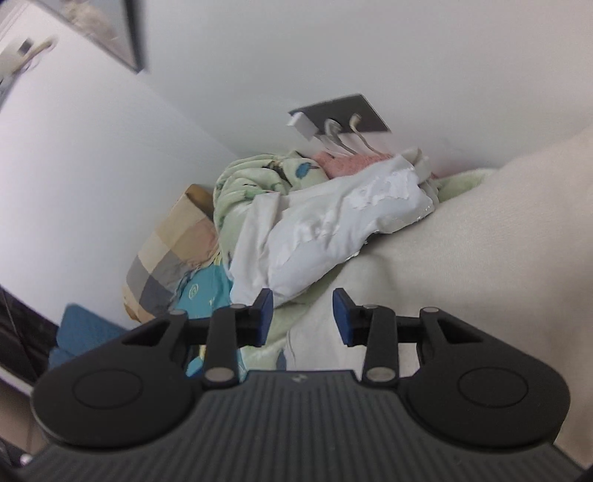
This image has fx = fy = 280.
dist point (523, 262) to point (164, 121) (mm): 1515
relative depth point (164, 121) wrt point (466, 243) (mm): 1065
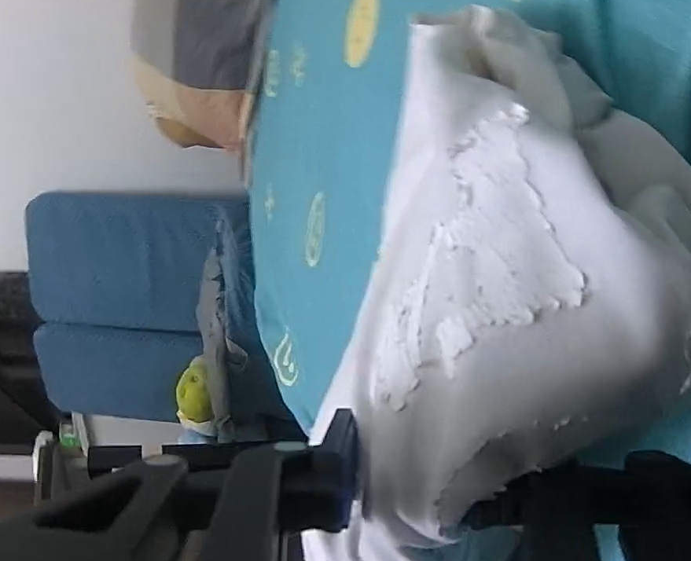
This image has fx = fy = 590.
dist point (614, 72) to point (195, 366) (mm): 1286
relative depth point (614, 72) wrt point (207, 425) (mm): -1171
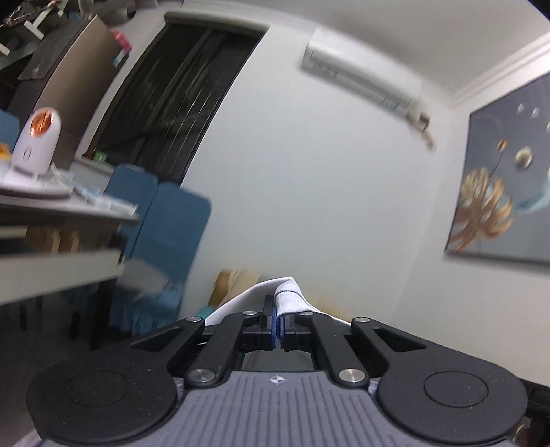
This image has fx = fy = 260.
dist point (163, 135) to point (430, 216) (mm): 1902
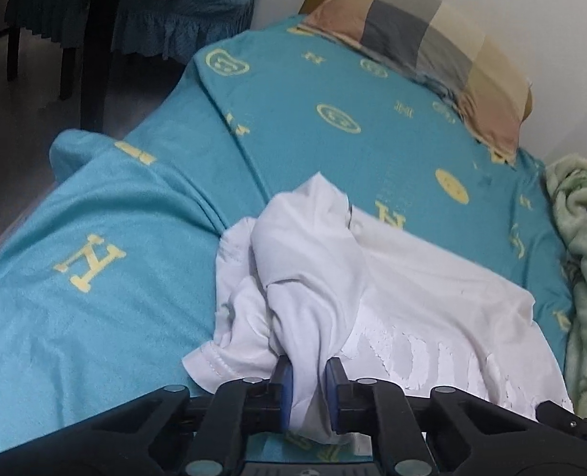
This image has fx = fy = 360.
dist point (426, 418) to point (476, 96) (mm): 1039
